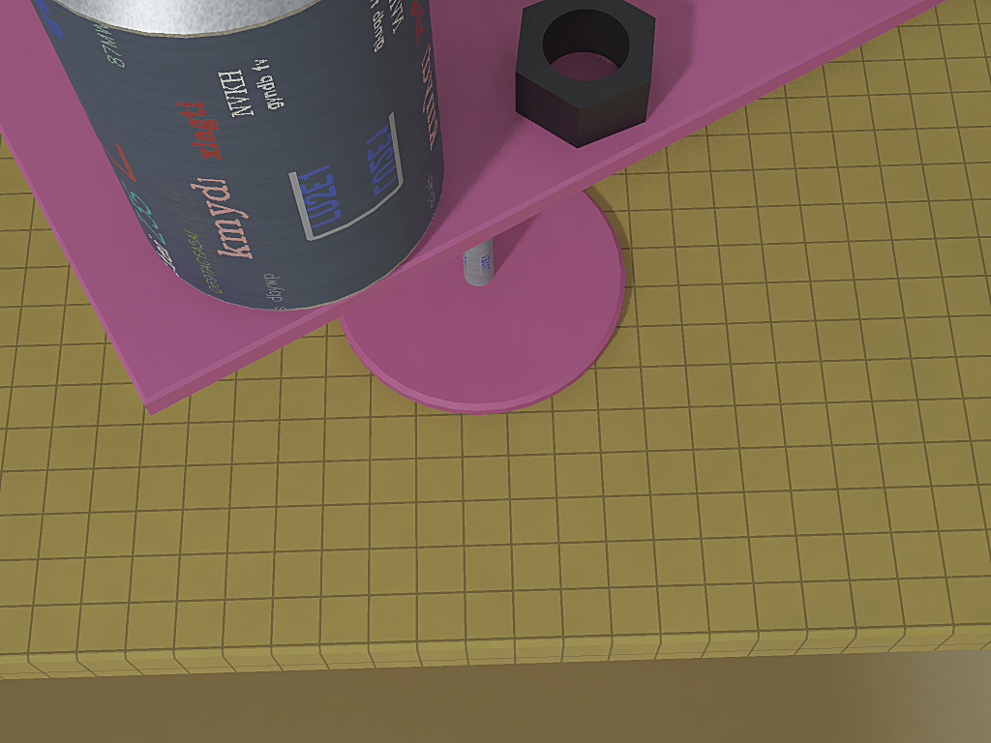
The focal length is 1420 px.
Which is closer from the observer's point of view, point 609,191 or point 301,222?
point 301,222

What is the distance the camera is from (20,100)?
35.6 cm

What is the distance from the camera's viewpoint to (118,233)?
34.0cm

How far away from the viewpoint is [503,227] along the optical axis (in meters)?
0.344

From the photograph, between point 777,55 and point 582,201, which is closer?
point 777,55

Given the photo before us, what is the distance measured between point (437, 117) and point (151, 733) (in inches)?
35.25

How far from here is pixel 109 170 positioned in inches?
13.65

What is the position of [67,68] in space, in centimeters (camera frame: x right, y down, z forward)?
(-8.0, -5.7, 26.5)

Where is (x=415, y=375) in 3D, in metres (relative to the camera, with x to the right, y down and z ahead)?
(-0.030, 0.002, 0.536)

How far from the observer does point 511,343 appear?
54.0cm

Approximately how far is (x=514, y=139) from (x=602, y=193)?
0.758ft

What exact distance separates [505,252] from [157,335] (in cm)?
24.5

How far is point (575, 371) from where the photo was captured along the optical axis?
53.6 centimetres

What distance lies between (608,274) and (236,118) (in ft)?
1.017

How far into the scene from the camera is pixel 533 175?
34.4 centimetres

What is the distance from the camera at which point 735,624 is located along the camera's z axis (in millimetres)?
503

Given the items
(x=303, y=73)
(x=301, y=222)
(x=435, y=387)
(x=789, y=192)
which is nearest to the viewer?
(x=303, y=73)
